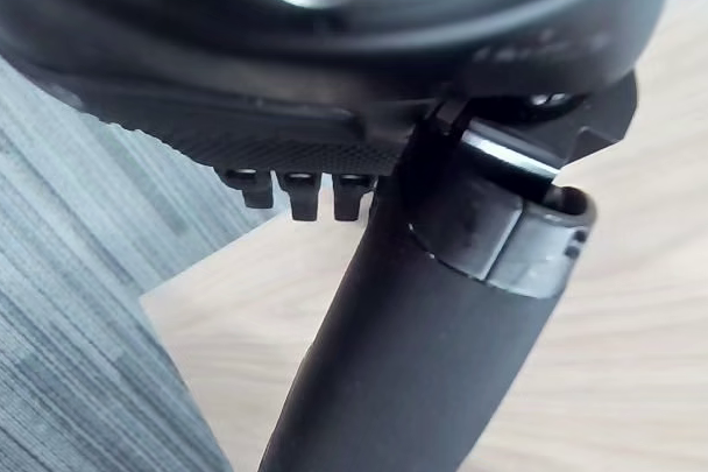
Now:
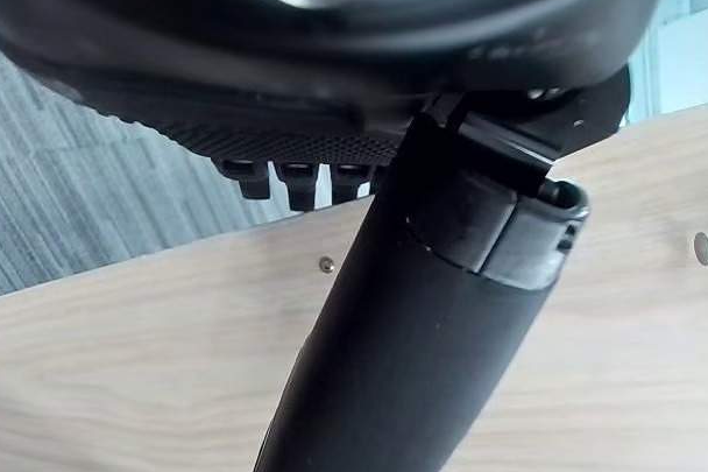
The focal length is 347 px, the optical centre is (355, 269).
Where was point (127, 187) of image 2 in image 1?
hidden
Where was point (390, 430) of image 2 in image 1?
moved
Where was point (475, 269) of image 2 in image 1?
moved
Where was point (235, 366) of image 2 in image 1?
hidden
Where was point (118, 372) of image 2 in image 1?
hidden
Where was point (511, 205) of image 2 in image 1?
on the gripper
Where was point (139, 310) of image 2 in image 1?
hidden
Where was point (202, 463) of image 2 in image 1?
hidden
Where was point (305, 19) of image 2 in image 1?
on the gripper
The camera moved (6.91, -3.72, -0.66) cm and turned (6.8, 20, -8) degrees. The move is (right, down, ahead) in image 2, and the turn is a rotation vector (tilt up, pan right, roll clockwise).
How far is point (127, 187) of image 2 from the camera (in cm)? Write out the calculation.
In image 1: hidden, so can't triangulate
Depth by eye ≈ 77.1 cm
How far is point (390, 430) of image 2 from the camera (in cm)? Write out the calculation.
In image 1: it moved, so can't triangulate
Depth by eye ≈ 5.2 cm
